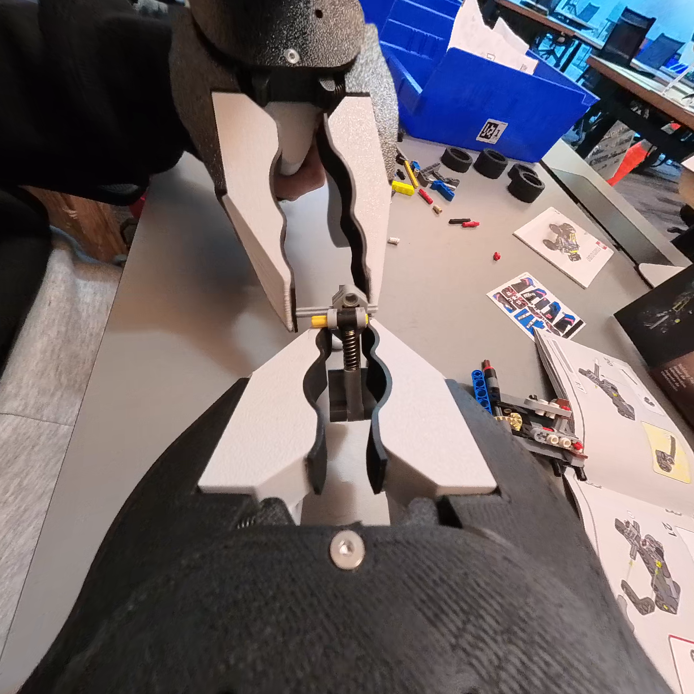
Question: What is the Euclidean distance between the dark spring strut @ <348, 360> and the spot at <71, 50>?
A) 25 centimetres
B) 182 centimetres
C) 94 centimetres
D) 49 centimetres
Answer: A

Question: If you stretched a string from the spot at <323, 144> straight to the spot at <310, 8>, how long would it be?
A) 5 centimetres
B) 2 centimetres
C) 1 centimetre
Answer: A

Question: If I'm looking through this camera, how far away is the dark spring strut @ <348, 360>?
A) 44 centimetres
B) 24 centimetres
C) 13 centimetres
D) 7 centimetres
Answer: C

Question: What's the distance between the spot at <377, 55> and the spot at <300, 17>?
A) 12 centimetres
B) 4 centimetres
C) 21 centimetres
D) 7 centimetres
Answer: B

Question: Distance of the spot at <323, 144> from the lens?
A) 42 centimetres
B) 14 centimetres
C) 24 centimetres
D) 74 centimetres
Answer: B

